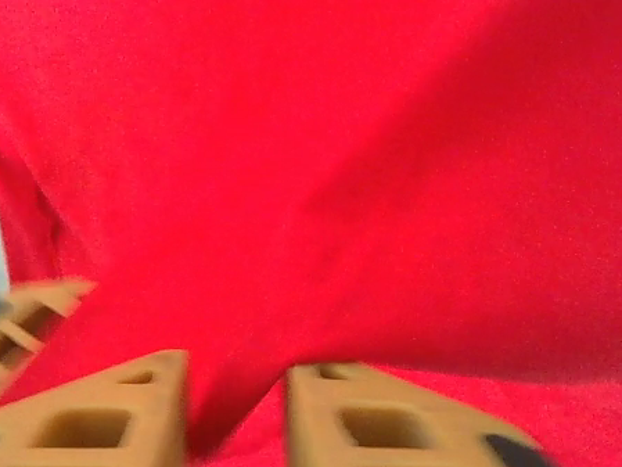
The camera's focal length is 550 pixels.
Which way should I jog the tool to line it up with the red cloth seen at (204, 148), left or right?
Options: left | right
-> left
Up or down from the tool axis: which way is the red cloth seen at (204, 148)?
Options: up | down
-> down
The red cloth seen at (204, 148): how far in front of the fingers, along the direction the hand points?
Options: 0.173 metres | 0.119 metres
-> 0.173 metres
